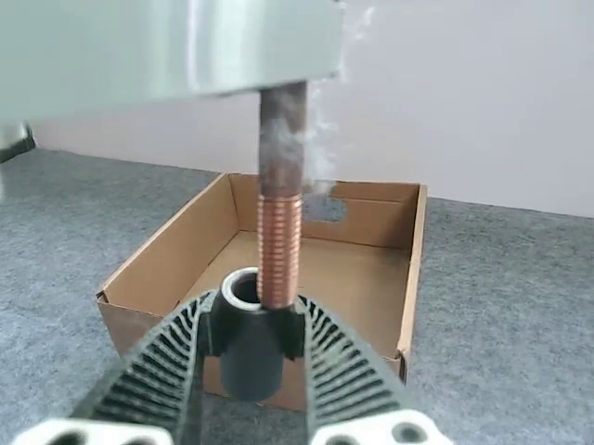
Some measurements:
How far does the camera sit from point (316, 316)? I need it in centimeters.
11.1 cm
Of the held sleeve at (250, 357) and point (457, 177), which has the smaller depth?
The held sleeve at (250, 357)
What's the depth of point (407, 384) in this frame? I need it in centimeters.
26.1 cm
